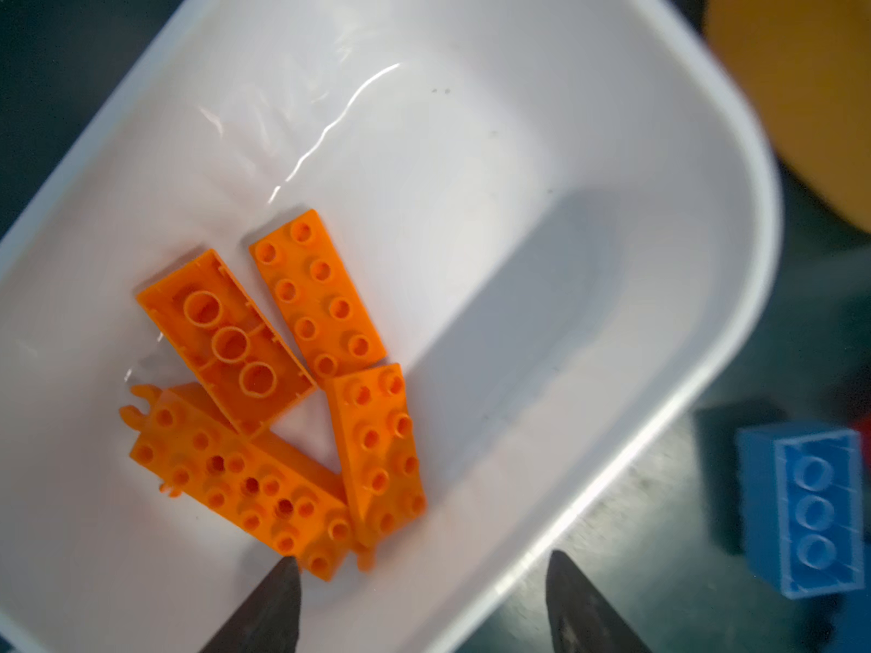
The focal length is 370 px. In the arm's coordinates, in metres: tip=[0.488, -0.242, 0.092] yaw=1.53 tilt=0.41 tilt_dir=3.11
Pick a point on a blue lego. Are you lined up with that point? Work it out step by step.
Blue lego: pixel (801, 459)
Going straight down, the gripper lands at: (423, 454)
Gap right in the image ≈ 0.160 m
Gap up in the image ≈ 0.003 m
Image right, in the arm's axes = (cos(yaw), sin(yaw)) = (cos(1.53), sin(1.53)) = (0.041, 0.999)
Image up, in the arm's axes = (-sin(yaw), cos(yaw)) = (-0.999, 0.041)
Move = gap right × image right + gap up × image up = 0.160 × (0.041, 0.999) + 0.003 × (-0.999, 0.041) = (0.004, 0.160) m
New position = tip + move = (0.488, -0.242) + (0.004, 0.160) = (0.492, -0.082) m
Length of the move = √(0.004² + 0.160²) = 0.160 m
Lined up (within 0.02 m)? 0.160 ≥ 0.02, so no
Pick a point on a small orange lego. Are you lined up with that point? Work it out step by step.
Small orange lego: pixel (296, 257)
Going straight down, the gripper lands at: (423, 454)
Gap right in the image ≈ -0.050 m
Gap up in the image ≈ 0.080 m
Image right, in the arm's axes = (cos(yaw), sin(yaw)) = (cos(1.53), sin(1.53)) = (0.041, 0.999)
Image up, in the arm's axes = (-sin(yaw), cos(yaw)) = (-0.999, 0.041)
Move = gap right × image right + gap up × image up = -0.050 × (0.041, 0.999) + 0.080 × (-0.999, 0.041) = (-0.082, -0.047) m
New position = tip + move = (0.488, -0.242) + (-0.082, -0.047) = (0.406, -0.289) m
Length of the move = √((-0.082)² + (-0.047)²) = 0.095 m
Lined up (within 0.02 m)? 0.095 ≥ 0.02, so no
